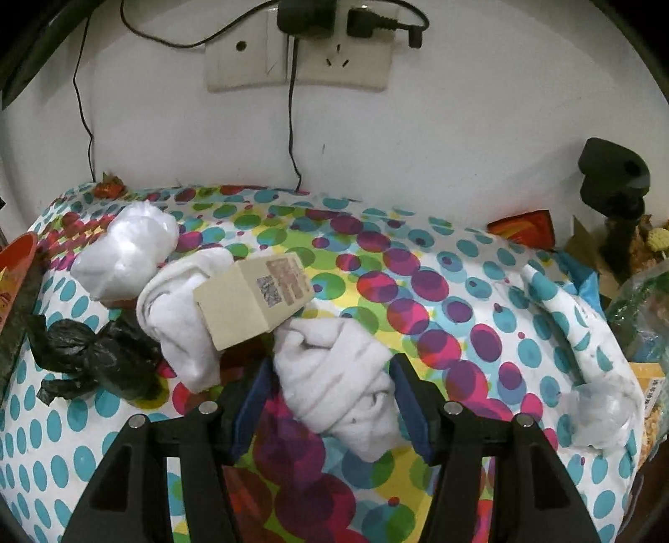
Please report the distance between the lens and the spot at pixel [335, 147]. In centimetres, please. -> About 21.2 cm from the camera.
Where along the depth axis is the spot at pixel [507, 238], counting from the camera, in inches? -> I'd estimate 8.9 in.
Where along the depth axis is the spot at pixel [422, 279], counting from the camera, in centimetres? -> Depth: 18.0 cm.
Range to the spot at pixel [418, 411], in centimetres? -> It's about 7.9 cm away.
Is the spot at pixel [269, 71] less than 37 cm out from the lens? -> yes
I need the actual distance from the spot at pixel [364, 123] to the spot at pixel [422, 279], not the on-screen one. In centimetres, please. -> The distance is about 14.3 cm.
